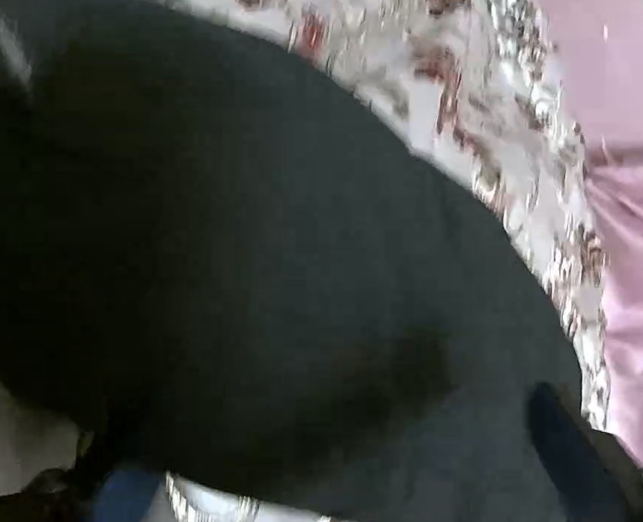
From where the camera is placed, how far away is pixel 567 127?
2.719ft

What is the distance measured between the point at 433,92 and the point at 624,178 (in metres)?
0.907

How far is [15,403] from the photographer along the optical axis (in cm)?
6.7

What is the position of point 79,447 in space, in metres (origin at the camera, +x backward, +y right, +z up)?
(-0.073, -0.046, -0.035)

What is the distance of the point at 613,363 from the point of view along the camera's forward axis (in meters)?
1.060

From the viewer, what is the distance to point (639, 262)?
98.1 cm

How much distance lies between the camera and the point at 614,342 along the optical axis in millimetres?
1075

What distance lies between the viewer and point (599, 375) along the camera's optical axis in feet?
2.953

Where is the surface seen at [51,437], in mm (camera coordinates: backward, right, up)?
(-70, -50, -32)

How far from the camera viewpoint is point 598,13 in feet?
3.024

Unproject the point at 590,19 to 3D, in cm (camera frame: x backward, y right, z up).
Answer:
(-94.0, 69.5, 64.4)

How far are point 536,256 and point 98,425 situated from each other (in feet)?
1.261

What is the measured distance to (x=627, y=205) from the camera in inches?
38.76

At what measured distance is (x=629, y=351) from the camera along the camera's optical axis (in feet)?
3.412

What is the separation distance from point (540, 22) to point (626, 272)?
0.675 meters

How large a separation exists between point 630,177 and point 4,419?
3.842 ft
